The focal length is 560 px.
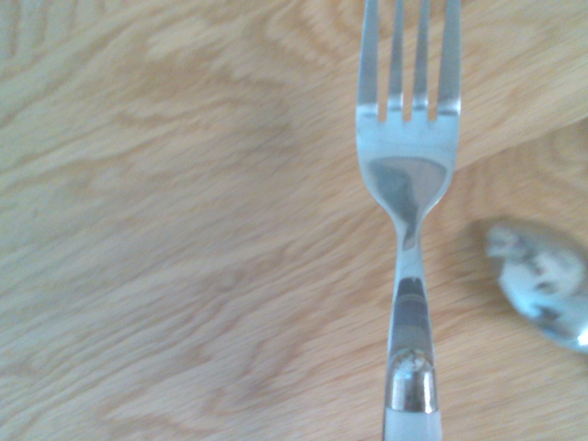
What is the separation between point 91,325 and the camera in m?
0.20

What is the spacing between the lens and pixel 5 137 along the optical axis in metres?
0.21

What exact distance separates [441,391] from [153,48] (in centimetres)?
15.7

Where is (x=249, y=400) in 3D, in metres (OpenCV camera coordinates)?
(-0.016, 0.064, 0.195)

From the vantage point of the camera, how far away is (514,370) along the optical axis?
0.608ft

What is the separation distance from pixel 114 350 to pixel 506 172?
0.15m

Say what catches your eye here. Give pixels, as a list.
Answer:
- fork (408, 175)

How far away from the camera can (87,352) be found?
0.663 feet

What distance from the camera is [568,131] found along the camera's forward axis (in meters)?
0.18

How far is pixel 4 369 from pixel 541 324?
0.607ft

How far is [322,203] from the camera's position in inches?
7.67

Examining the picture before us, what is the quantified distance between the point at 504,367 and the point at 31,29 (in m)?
0.21

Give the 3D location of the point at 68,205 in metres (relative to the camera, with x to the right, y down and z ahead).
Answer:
(-0.083, -0.004, 0.205)

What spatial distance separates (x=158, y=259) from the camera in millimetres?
201

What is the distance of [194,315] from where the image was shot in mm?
198
